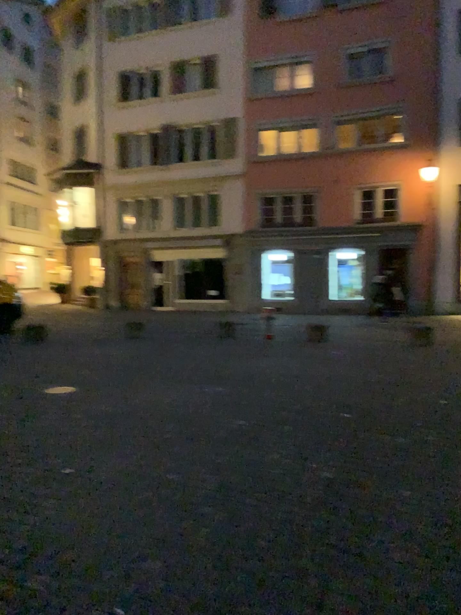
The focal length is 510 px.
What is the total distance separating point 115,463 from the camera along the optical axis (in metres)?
3.53

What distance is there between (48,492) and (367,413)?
109 inches

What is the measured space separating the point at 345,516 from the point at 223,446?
1.29m

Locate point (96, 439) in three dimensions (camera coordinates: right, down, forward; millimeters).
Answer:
(-1058, 1100, 4031)

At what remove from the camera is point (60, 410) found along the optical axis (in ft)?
15.9

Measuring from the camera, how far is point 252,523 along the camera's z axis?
106 inches

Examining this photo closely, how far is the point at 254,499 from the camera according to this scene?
296cm

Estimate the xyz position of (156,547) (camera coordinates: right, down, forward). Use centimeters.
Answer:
(-36, 119, 246)

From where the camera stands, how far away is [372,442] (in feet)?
12.7

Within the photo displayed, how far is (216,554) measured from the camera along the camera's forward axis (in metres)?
2.39

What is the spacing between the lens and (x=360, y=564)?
2.29 m

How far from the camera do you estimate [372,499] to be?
292 cm

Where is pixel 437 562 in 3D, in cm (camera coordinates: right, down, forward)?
(93, 117, 227)

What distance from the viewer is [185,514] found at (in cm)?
279
